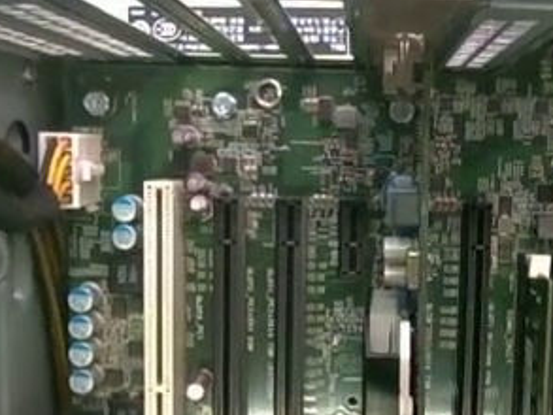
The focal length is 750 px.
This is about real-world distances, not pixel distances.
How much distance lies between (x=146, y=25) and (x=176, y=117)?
0.219 feet

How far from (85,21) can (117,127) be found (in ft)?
0.25

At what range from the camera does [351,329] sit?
0.25 m

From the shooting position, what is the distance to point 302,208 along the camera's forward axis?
248mm

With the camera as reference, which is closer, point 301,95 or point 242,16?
point 242,16

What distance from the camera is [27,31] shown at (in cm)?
19.4

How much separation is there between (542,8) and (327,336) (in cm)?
14.7

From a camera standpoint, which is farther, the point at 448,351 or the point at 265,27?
the point at 448,351

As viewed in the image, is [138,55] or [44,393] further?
[44,393]

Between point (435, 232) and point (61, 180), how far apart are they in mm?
117

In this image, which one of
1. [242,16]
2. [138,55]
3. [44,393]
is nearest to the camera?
[242,16]

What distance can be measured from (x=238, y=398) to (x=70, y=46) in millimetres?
123

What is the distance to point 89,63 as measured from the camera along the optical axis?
0.838 feet

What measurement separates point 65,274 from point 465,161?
0.14 m

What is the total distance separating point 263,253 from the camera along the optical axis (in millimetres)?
252

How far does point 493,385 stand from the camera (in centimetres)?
24.4

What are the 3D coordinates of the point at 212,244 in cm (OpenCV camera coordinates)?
(-2.0, 1.2, 25.3)

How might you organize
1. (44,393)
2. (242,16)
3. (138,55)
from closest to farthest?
(242,16), (138,55), (44,393)

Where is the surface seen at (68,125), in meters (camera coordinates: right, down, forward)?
(-0.067, -0.027, 0.258)

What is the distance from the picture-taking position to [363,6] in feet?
0.48

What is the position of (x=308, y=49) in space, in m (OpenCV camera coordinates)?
(0.010, -0.047, 0.222)

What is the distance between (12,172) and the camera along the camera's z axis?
21.6cm

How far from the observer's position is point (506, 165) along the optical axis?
0.24 m
